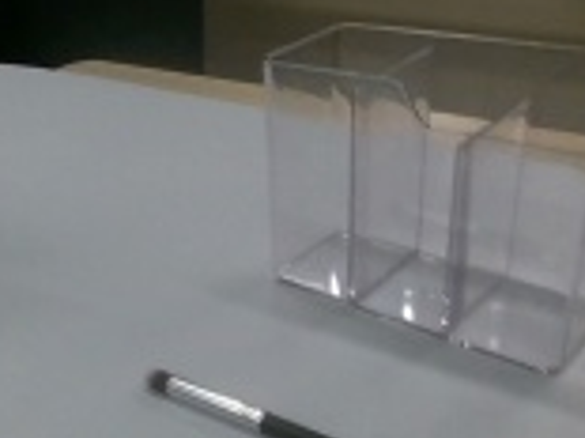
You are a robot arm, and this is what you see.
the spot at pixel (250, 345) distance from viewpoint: 0.328 m
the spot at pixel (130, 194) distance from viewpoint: 0.461 m
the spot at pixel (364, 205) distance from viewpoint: 0.327 m
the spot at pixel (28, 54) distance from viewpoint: 1.210 m
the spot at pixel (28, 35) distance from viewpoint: 1.201 m
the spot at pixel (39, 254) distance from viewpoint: 0.400 m
